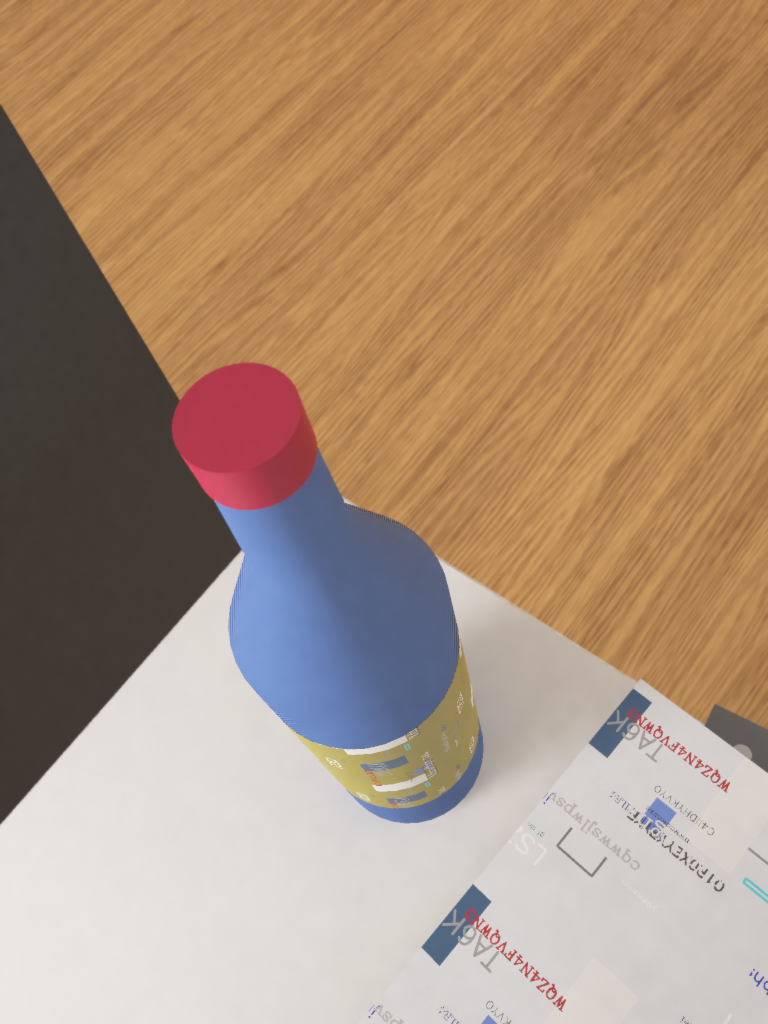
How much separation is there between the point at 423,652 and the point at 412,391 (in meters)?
1.354

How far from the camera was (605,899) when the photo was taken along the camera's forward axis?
403 mm

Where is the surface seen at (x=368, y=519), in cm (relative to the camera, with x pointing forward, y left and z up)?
(27.2, 0.5, -0.2)

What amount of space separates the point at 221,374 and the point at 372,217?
1722 millimetres

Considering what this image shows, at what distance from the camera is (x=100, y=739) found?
492 mm

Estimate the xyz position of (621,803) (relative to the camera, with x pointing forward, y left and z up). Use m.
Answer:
(0.421, -0.111, -0.136)

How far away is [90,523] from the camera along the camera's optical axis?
645mm

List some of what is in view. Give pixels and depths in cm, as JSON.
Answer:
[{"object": "bottle", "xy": [333, 604], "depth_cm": 25.5}]

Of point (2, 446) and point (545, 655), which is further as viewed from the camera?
point (2, 446)

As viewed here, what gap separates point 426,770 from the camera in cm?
36.5

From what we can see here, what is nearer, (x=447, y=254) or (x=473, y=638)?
(x=473, y=638)

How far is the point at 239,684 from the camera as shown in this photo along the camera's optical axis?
49.5 cm

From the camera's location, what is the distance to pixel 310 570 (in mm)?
241

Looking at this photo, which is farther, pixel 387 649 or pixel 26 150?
pixel 26 150

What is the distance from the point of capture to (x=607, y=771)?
429mm

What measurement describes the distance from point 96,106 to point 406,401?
1198mm

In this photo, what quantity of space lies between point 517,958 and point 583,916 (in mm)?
35

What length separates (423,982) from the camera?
0.399 meters
